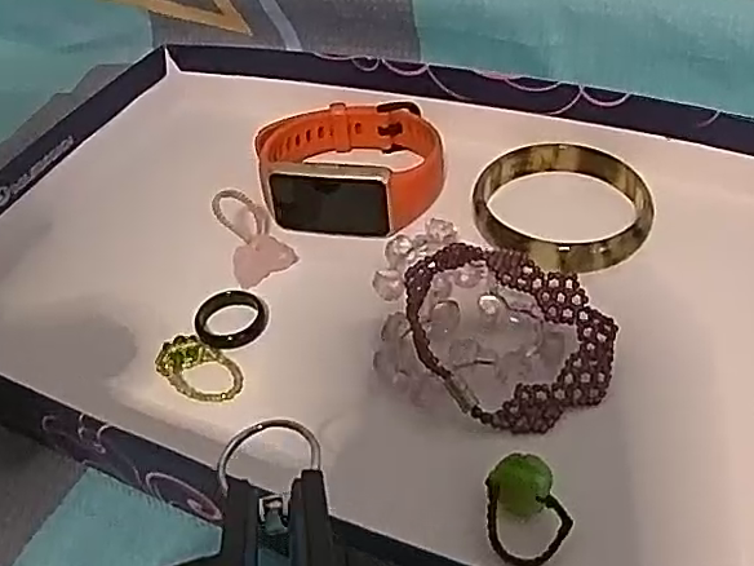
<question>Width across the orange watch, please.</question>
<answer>Close to 6 cm.</answer>
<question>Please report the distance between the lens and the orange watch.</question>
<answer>About 26 cm from the camera.</answer>
